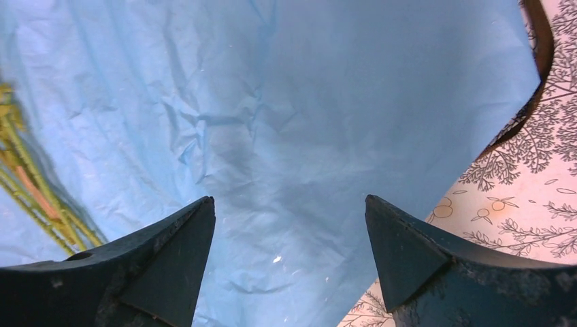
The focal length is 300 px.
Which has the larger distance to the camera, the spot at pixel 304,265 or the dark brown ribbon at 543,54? spot at pixel 304,265
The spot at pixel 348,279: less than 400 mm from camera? yes
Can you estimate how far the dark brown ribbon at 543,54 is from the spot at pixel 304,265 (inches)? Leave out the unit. 6.5
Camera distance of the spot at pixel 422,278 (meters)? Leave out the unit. 0.085
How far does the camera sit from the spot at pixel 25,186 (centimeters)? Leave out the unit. 24.5
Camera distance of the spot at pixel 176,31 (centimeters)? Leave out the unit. 16.8
